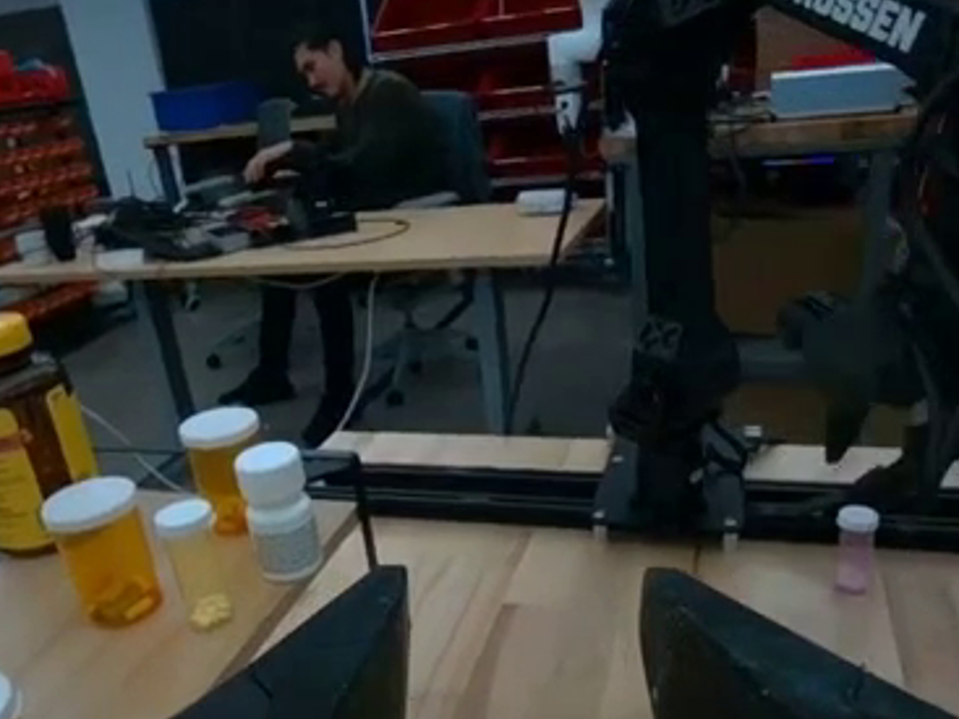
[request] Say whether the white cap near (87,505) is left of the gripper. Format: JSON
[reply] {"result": true}
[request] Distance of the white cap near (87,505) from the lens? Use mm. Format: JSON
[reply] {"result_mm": 409}
